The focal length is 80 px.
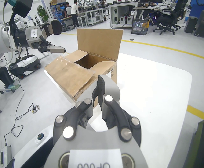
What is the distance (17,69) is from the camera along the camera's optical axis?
1673 millimetres

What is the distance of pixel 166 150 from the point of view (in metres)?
0.23

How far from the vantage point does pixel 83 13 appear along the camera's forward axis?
14.595ft

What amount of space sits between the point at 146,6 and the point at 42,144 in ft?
13.98

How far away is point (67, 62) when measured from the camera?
1.302 feet

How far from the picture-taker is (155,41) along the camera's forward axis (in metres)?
2.06

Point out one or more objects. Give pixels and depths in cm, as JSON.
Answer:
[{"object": "floor", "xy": [19, 111], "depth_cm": 118.0}, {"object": "box", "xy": [103, 66], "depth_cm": 33.8}]

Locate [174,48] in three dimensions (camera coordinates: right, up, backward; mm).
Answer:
(1916, 835, -1699)

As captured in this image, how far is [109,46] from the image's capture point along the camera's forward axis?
0.34 meters

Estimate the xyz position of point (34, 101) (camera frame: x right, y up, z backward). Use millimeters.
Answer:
(-1063, -325, -1270)

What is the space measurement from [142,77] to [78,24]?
19.852ft

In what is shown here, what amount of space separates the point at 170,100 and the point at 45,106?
4.796ft

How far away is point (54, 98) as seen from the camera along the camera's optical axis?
4.140 ft

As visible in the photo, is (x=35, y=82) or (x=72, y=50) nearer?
(x=35, y=82)

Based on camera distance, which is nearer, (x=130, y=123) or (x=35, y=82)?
(x=130, y=123)

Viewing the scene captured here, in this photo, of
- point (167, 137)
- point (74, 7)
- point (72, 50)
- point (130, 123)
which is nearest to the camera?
point (130, 123)

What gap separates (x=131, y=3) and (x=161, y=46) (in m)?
2.23

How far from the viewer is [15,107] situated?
1.24 m
